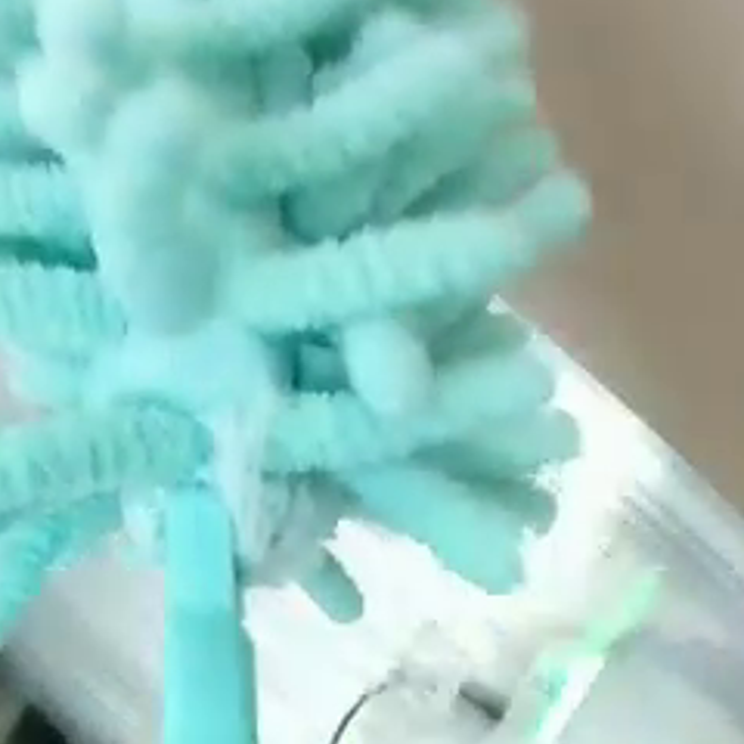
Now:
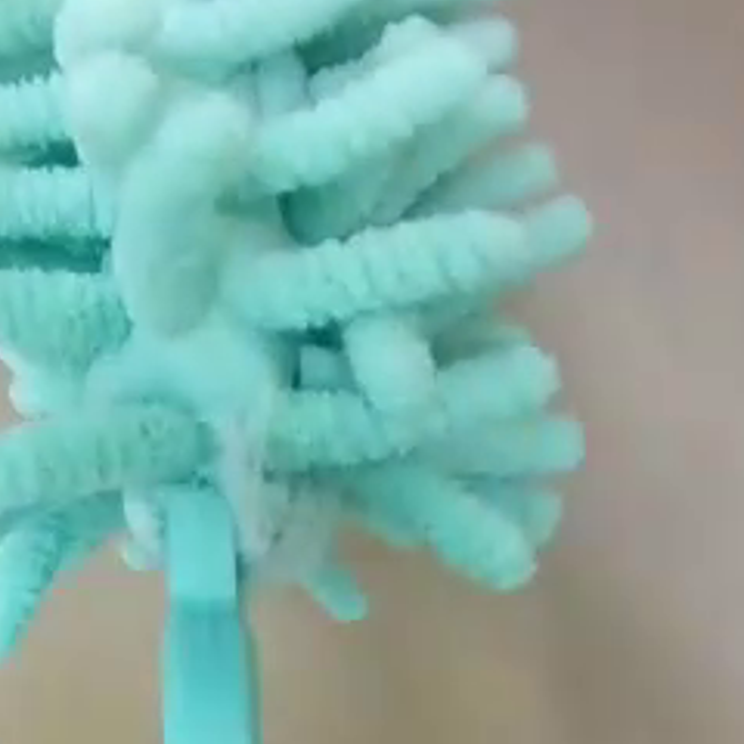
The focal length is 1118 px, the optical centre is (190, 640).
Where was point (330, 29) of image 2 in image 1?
moved
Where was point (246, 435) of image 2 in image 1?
moved
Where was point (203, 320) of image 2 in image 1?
moved
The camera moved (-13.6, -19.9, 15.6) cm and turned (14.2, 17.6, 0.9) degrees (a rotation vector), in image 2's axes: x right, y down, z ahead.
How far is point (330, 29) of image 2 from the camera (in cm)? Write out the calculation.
In image 1: it moved, so can't triangulate
Depth ≈ 9.3 cm
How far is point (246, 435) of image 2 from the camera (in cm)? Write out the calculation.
In image 1: it moved, so can't triangulate
Depth ≈ 10.1 cm
